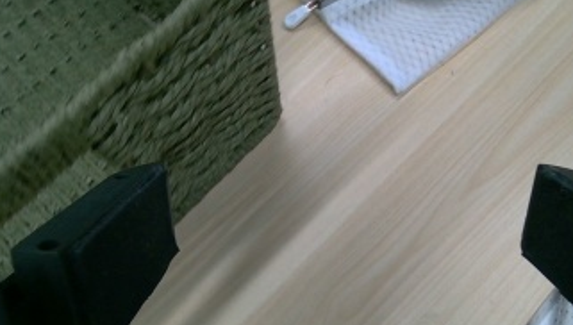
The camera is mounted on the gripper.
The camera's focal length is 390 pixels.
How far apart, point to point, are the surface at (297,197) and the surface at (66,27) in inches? 7.9 inches
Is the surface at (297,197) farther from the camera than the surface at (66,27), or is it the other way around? the surface at (66,27)
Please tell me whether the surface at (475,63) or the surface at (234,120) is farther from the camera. the surface at (475,63)
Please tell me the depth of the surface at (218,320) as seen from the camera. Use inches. 8.1 inches
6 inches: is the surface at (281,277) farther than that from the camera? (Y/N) Y
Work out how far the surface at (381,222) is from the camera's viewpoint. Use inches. 8.6 inches
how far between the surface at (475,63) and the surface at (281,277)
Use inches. 7.4 inches
